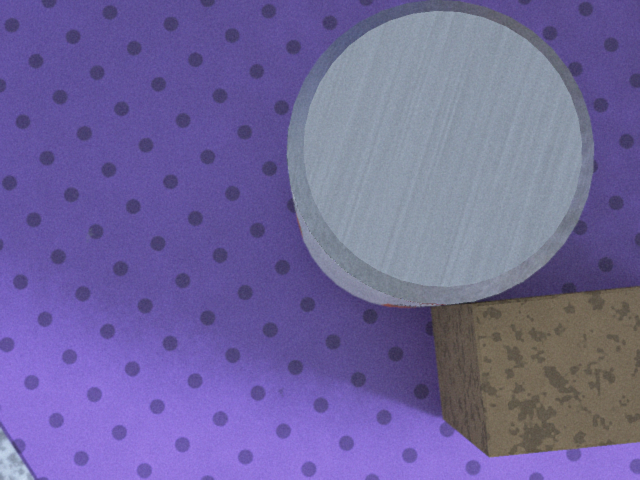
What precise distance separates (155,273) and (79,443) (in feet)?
0.208

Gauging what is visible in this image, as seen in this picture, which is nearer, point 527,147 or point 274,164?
point 527,147

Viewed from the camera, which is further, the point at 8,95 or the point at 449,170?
the point at 8,95

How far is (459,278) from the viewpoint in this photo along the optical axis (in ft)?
0.756

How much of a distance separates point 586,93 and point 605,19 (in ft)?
0.090

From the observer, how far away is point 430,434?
336mm

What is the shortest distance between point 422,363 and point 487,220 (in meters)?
0.117

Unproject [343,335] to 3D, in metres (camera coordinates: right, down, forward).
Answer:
(0.008, 0.033, 0.339)

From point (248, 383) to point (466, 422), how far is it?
8.8cm

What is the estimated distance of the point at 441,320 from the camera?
0.313 metres

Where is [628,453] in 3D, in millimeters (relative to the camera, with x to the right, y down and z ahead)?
(105, 73, 336)

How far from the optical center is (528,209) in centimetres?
23.2

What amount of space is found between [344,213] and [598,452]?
6.24 inches

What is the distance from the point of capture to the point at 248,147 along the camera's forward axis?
344mm

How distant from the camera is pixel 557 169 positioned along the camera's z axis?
233 millimetres

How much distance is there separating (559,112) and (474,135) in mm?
21

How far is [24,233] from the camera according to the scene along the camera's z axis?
1.120ft

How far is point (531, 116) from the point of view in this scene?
0.766ft

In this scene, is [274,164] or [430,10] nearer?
[430,10]

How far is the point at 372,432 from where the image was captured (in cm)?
33.6

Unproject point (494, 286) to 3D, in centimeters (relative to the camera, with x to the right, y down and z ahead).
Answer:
(4.1, 1.1, 23.2)
